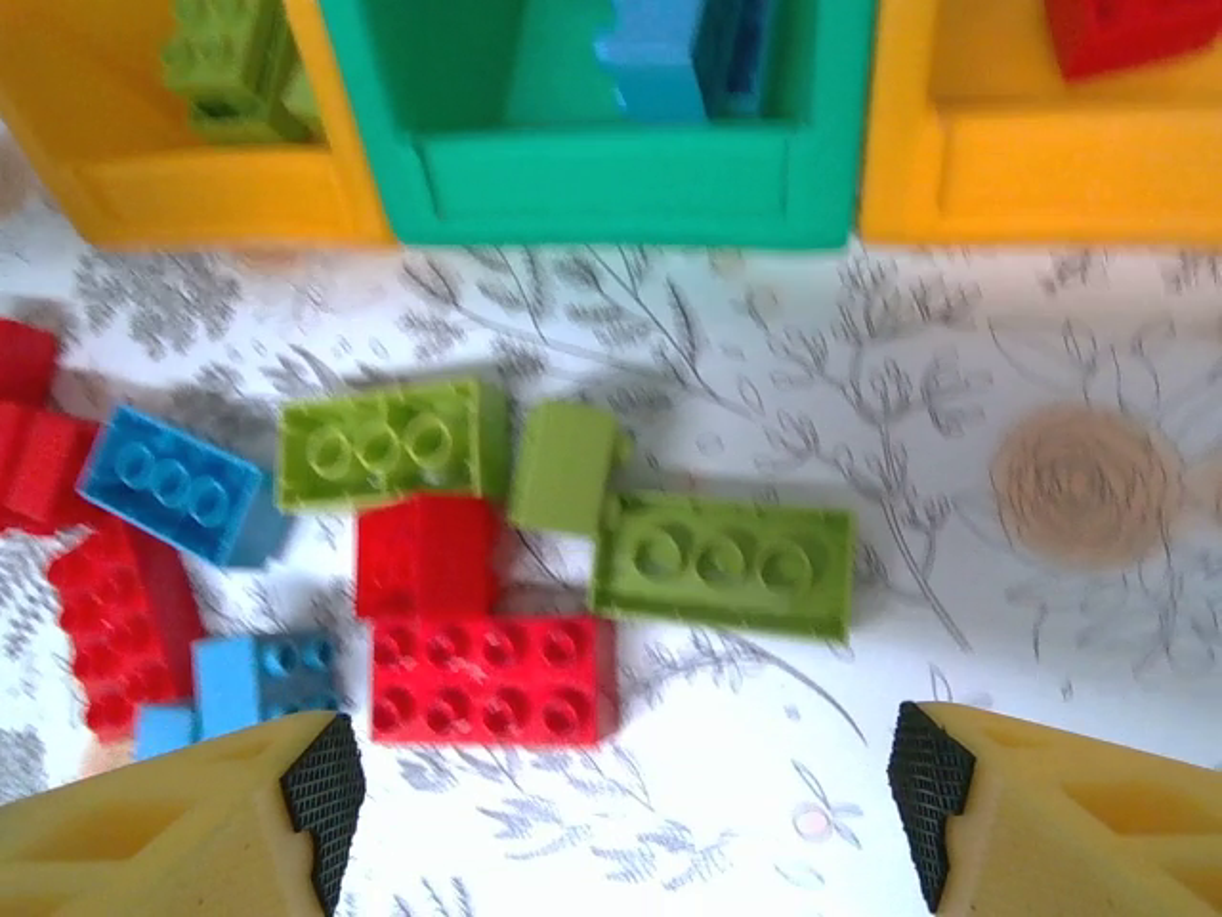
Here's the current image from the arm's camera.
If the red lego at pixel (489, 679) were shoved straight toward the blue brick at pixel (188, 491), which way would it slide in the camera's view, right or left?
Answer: Left
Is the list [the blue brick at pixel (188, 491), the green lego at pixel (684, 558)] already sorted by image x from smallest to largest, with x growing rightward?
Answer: Yes
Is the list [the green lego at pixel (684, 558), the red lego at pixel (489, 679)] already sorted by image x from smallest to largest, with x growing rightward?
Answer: No
